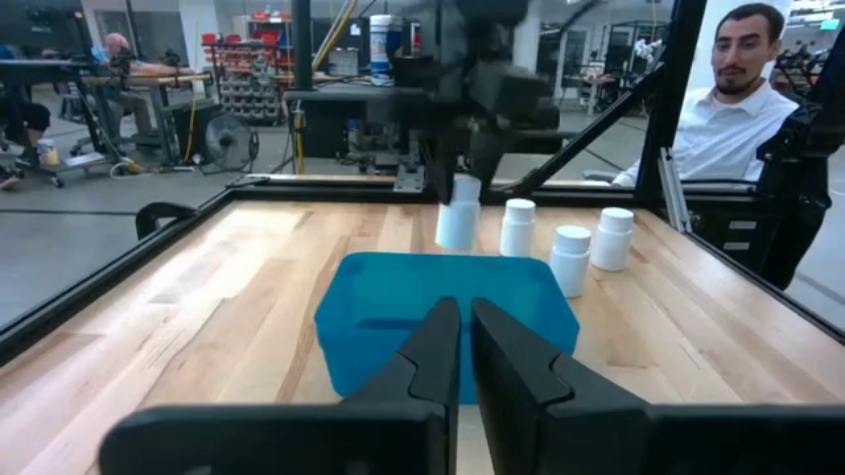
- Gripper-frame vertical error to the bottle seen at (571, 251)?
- Down by 10.8 cm
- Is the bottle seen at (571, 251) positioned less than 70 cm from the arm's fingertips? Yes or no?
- Yes
